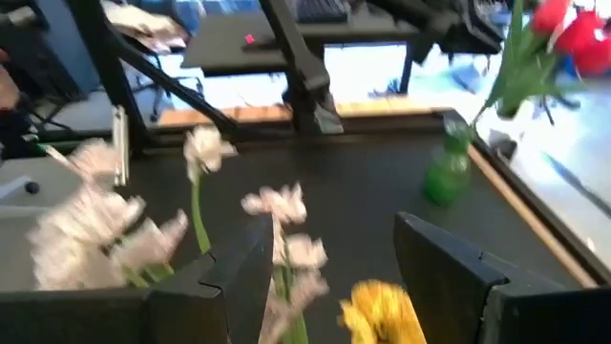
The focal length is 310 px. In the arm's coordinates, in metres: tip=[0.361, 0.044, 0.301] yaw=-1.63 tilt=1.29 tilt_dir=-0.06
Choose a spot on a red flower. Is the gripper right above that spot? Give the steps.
Red flower: at (578, 37)
Spot straight below the gripper: below the image
Offset right in the image ≈ 0.280 m
Offset up in the image ≈ 0.278 m
Image right, in the arm's axes = (cos(yaw), sin(yaw)) = (cos(-1.63), sin(-1.63)) = (-0.059, -0.998)
Image up, in the arm's axes = (-sin(yaw), cos(yaw)) = (0.998, -0.059)
Move = offset right × image right + offset up × image up = 0.280 × (-0.059, -0.998) + 0.278 × (0.998, -0.059) = (0.261, -0.296) m
New position = tip + move = (0.361, 0.044) + (0.261, -0.296) = (0.622, -0.252) m
Length of the move = √(0.261² + (-0.296)²) = 0.395 m
Lined up (within 0.02 m)? 0.395 ≥ 0.02, so no
